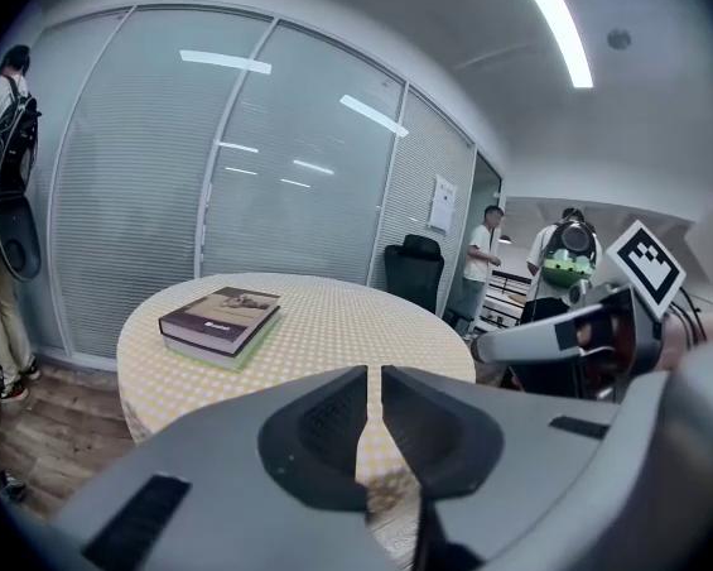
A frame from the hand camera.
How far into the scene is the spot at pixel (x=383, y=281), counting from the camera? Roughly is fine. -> 147 cm.
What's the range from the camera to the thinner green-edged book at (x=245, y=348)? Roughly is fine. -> 31 cm.
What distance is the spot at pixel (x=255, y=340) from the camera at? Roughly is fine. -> 35 cm.
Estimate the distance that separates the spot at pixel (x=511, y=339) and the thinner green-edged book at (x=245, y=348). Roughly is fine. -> 37 cm.
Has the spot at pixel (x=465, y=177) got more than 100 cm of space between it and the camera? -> Yes.
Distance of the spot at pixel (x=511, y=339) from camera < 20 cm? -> Yes.
